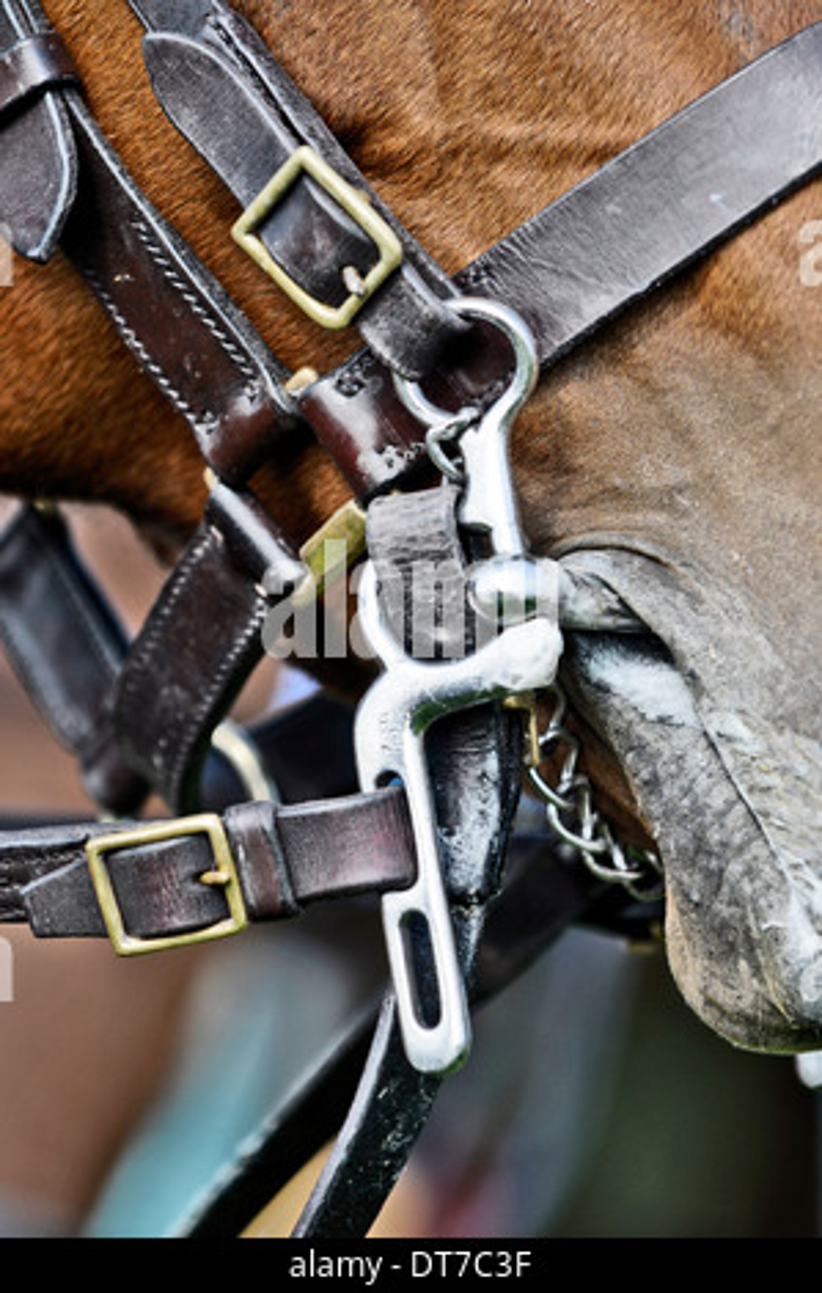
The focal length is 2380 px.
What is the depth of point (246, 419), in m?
0.55
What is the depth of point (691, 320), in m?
0.52
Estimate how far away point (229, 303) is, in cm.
55.3
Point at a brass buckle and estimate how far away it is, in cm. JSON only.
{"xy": [350, 207], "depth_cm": 51.5}
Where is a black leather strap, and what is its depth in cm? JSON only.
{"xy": [202, 642], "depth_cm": 60.0}
